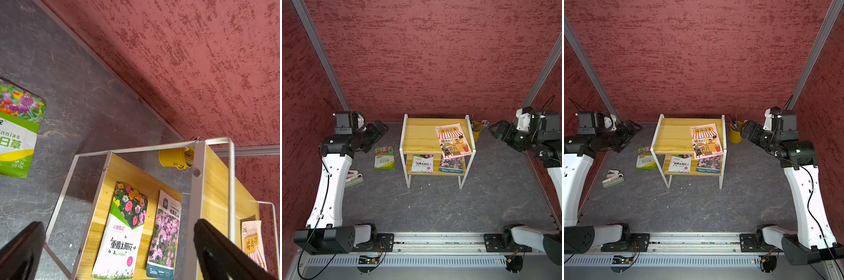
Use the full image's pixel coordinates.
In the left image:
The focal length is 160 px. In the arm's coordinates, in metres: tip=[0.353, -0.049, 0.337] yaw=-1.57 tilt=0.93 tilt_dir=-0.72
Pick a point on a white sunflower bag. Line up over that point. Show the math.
White sunflower bag: at (122, 232)
Going straight down, the gripper lands at: (17, 186)
Gap right in the picture ~ 0.149 m
Gap up in the picture ~ -0.077 m
Picture right, in the arm's axes = (cos(yaw), sin(yaw)) = (cos(-1.57), sin(-1.57)) = (0.001, -1.000)
Picture up, in the arm's axes = (-sin(yaw), cos(yaw)) = (1.000, 0.001)
Move = gap right * picture right + gap up * picture up = 0.149 * (0.001, -1.000) + (-0.077) * (1.000, 0.001) = (-0.077, -0.149) m
Target = tip + move = (0.353, -0.049) + (-0.077, -0.149) = (0.276, -0.198) m
Distance to move = sqrt((-0.077)**2 + (-0.149)**2) = 0.168 m
Lined up to begin with (within 0.02 m)? 0.168 >= 0.02, so no
